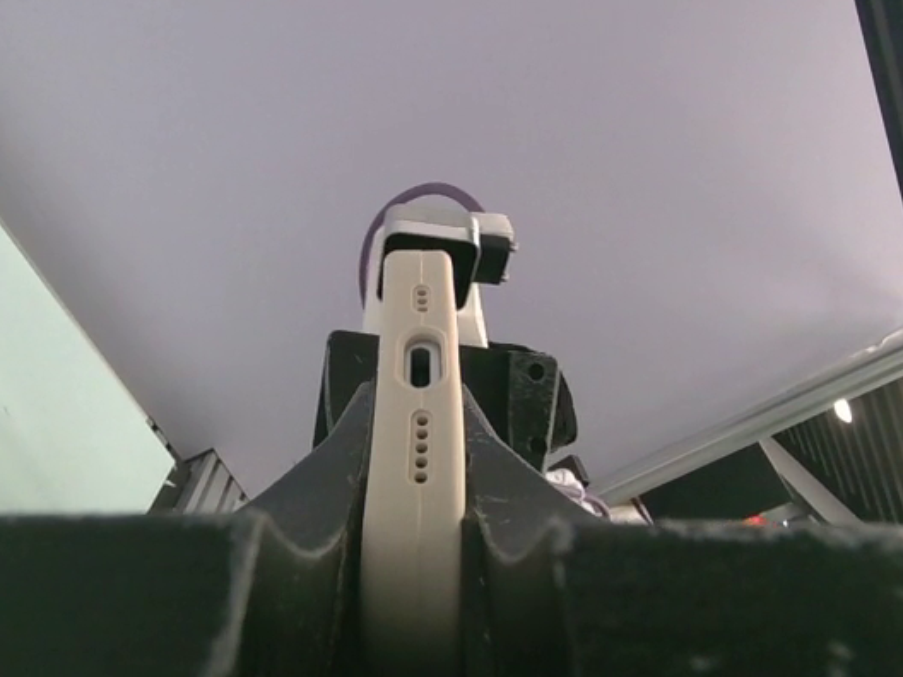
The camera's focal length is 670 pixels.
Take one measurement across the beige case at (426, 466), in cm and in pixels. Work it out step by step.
Real size ≈ 1.4 cm
Edges: (370, 464), (464, 468)
Size in pixels = √((464 - 370)² + (468 - 464)²) = 94 px
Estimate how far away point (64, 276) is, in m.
0.79
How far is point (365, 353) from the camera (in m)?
0.29
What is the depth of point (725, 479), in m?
1.02
